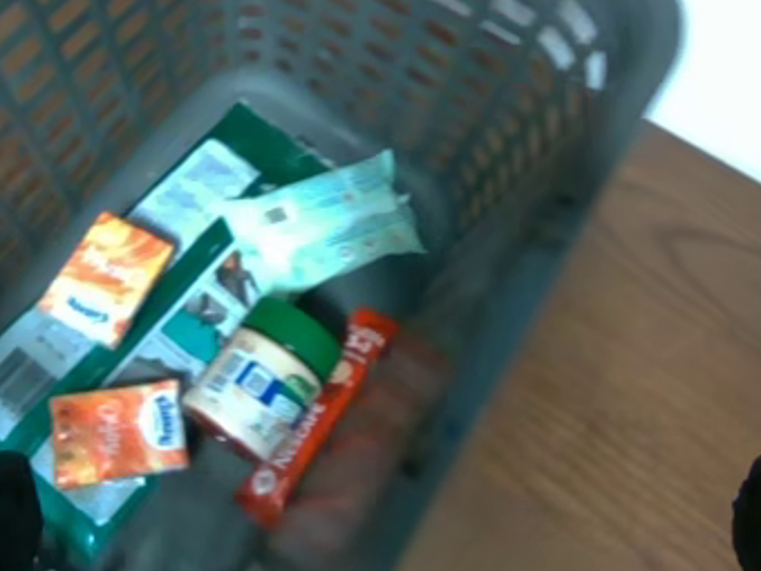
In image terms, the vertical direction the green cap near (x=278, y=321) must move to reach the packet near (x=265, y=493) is down.
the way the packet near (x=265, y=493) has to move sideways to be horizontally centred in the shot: right.
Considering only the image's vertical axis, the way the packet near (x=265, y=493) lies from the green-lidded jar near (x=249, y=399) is down.
